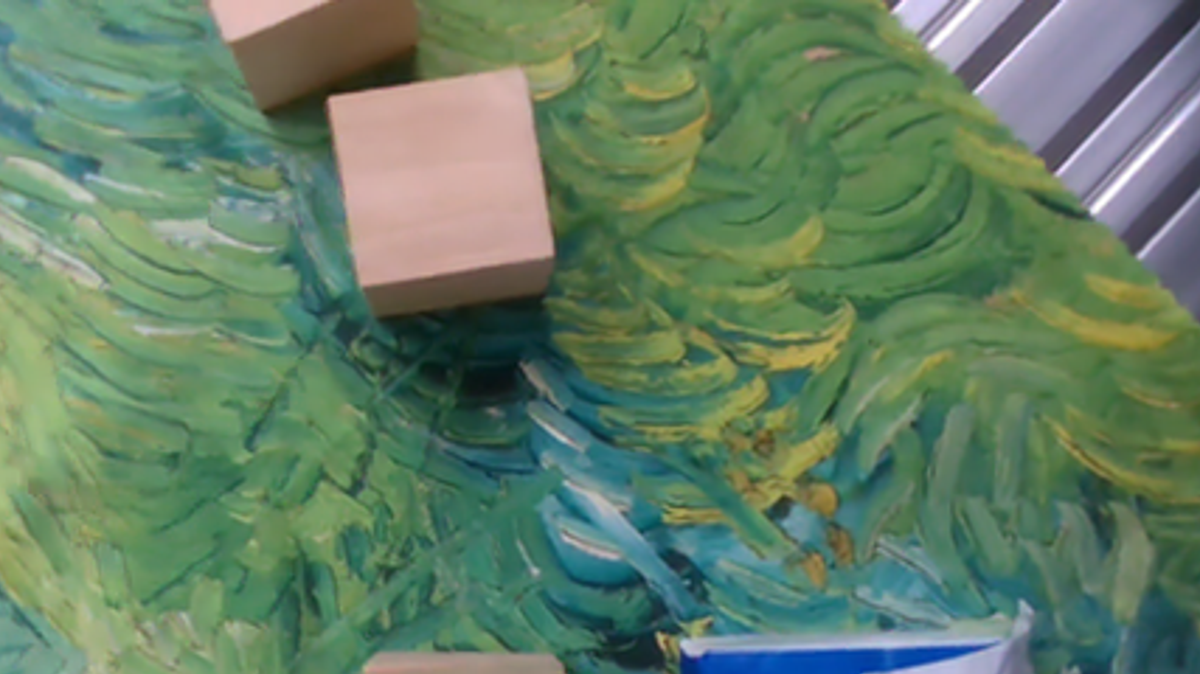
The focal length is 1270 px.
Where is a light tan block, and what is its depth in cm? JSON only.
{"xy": [439, 164], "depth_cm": 38.3}
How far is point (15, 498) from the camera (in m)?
0.435
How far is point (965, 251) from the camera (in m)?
0.439
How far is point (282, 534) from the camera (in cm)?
43.5
